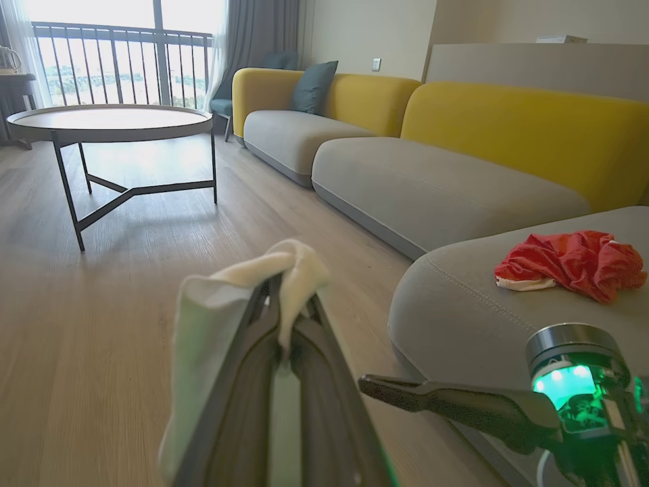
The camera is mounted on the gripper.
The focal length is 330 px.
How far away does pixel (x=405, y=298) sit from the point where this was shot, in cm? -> 74.2
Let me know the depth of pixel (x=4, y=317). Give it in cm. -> 86.2
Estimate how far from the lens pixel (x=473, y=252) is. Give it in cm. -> 70.2
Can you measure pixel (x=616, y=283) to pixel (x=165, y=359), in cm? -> 94.3
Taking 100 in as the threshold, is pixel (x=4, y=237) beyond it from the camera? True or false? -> false
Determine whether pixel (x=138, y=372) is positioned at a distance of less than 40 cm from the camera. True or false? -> false
